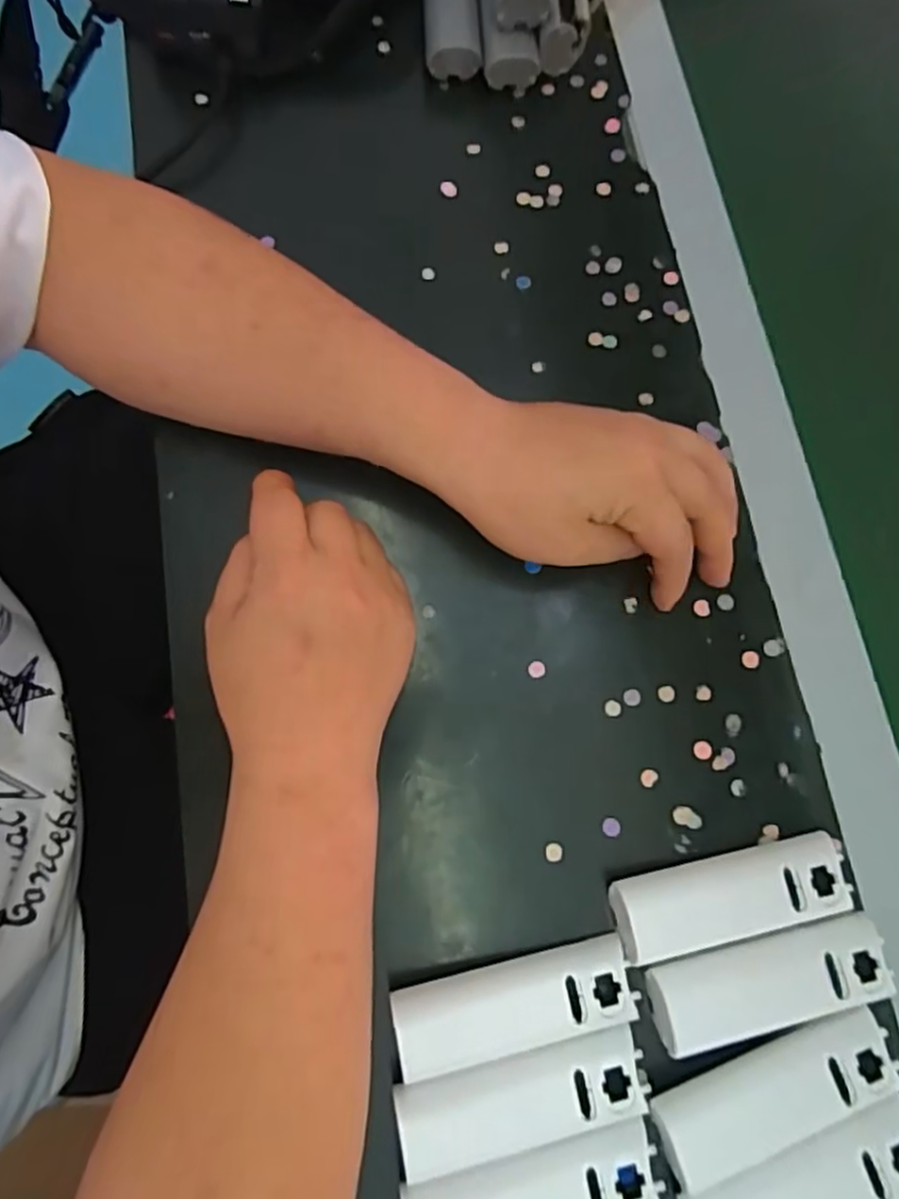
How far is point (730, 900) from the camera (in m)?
0.290
